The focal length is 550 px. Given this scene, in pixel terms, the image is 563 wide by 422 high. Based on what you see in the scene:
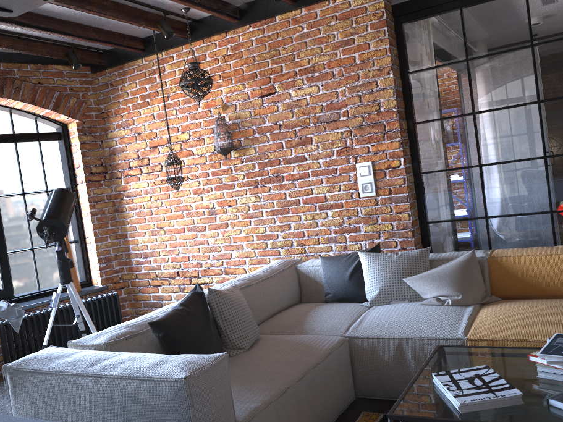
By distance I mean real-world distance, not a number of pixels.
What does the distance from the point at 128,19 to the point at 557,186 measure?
10.7 ft

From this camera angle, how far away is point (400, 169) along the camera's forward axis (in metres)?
3.98

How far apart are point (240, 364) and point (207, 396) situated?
2.59 ft

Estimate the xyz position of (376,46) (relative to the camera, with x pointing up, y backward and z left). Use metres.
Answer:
(1.19, -3.97, -0.69)

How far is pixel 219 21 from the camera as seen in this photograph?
14.8ft

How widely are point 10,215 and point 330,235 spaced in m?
39.6

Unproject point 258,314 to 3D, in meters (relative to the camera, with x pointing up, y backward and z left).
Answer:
(-0.67, -3.54, 0.15)

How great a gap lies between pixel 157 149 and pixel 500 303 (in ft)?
10.7

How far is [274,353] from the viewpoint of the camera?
9.27ft

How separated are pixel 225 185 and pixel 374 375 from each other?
7.54 feet

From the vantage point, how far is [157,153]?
5.06 m

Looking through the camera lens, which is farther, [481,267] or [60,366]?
[481,267]

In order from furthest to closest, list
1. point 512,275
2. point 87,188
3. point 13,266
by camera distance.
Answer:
point 13,266, point 87,188, point 512,275

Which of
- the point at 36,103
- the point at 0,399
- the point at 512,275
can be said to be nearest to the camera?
the point at 512,275

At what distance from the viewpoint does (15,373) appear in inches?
91.7

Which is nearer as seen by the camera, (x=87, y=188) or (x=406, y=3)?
(x=406, y=3)

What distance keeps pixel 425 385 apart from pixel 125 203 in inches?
153

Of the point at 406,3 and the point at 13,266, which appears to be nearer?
the point at 406,3

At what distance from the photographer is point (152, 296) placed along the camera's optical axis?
5279 mm

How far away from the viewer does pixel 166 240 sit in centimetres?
512

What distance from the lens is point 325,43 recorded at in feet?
13.6

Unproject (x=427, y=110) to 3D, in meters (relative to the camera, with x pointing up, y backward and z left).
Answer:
(0.74, -4.04, -1.08)

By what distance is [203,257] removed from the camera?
4932mm
